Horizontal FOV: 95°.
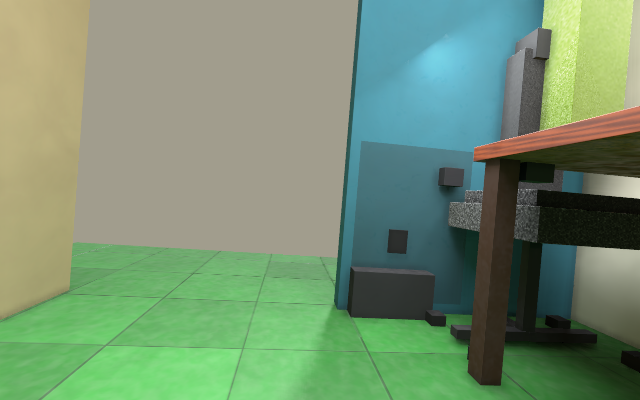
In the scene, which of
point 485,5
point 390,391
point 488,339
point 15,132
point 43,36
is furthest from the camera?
point 485,5

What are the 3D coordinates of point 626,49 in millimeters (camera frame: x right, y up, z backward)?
(1346, 661, -1282)

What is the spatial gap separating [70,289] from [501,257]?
6.206 feet

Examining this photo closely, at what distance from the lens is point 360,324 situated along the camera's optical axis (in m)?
1.304

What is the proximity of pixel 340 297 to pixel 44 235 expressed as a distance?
4.407 feet

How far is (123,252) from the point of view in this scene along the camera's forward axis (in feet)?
7.444

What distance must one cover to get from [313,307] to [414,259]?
0.567 meters

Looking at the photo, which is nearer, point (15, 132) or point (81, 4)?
point (15, 132)

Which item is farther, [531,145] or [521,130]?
[521,130]

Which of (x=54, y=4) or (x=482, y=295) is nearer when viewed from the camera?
(x=482, y=295)

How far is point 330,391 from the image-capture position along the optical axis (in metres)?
0.836

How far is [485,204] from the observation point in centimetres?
96.6

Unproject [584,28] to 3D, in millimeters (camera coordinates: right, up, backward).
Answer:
(1141, 740, -1259)

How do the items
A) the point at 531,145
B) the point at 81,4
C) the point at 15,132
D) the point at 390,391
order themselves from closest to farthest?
the point at 531,145
the point at 390,391
the point at 15,132
the point at 81,4

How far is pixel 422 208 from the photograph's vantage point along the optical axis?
149.1 centimetres

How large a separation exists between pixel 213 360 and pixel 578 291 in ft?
6.008

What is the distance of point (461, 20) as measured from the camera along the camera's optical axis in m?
1.494

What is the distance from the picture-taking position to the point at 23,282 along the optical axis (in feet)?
3.841

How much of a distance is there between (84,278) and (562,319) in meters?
2.499

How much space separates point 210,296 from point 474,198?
1.378 meters

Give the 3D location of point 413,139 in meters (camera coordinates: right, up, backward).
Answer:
(0.474, 0.307, -1.479)

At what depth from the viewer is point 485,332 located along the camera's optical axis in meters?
0.920

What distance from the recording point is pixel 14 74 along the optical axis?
1.066 meters
